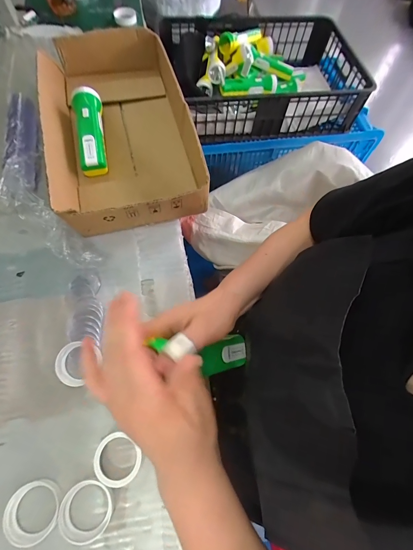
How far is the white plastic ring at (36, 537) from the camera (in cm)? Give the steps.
Endpoints: (31, 481), (31, 547)
True span ≈ 6.9 cm
Span in the image = 547 - 481 = 66 px
Focal length ≈ 270 px
Depth = focal length * true span / span in the image = 270 * 6.9 / 66 = 28.2 cm
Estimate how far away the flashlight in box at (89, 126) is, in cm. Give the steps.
Endpoints: (83, 86), (97, 176)
True span ≈ 16.1 cm
Span in the image = sqrt((97 - 83)^2 + (176 - 86)^2) = 91 px
Depth = focal length * true span / span in the image = 270 * 16.1 / 91 = 47.8 cm
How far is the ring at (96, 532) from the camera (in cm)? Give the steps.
Endpoints: (85, 480), (85, 545)
True span ≈ 6.9 cm
Span in the image = 545 - 480 = 65 px
Depth = focal length * true span / span in the image = 270 * 6.9 / 65 = 28.7 cm
